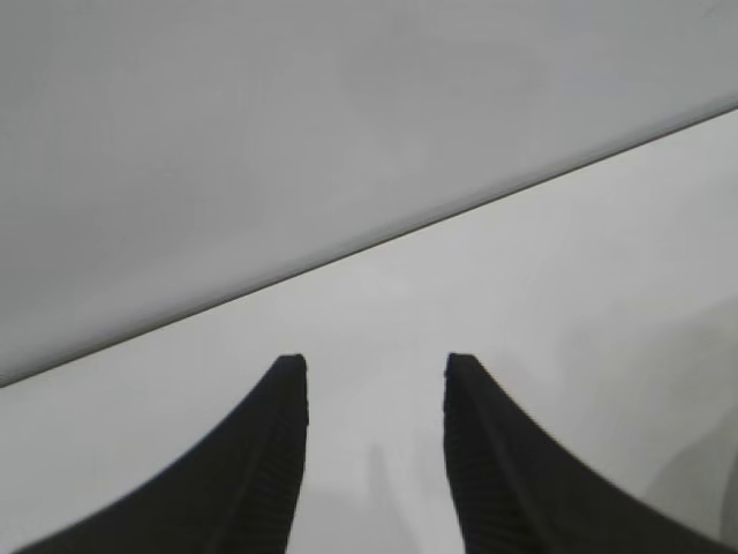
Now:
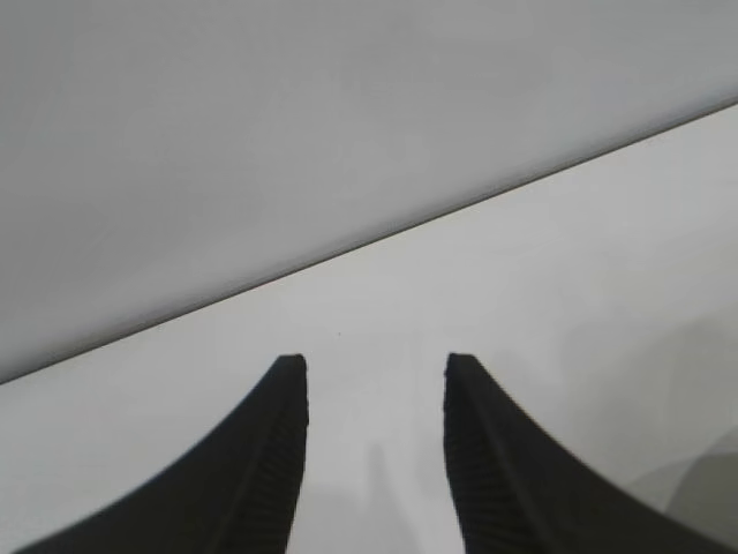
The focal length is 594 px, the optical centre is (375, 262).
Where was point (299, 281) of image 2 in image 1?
[300, 283]
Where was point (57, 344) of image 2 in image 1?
[60, 346]
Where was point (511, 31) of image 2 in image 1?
[509, 36]
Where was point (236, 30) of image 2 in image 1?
[238, 35]
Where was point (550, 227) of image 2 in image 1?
[550, 230]
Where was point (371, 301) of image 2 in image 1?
[372, 303]
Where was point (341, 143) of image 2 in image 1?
[342, 146]
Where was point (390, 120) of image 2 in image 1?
[390, 124]
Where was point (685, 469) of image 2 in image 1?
[684, 470]
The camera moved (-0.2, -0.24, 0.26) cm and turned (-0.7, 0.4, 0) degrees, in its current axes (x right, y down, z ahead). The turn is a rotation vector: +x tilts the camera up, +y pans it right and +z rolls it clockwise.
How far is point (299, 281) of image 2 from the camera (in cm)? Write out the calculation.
Match in image 1: (300, 283)
Lens distortion: small
Without the rotation = (300, 283) rotated by (0.7, -0.4, 0) degrees = (296, 276)
Disparity in y = 276 − 281 = -5 px, too small to triangulate
Depth by eye ≈ 32.3 cm
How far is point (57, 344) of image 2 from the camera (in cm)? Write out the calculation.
Match in image 1: (60, 346)
Lens distortion: small
Without the rotation = (60, 346) rotated by (0.7, -0.4, 0) degrees = (55, 339)
Disparity in y = 339 − 344 = -5 px, too small to triangulate
Depth by eye ≈ 31.2 cm
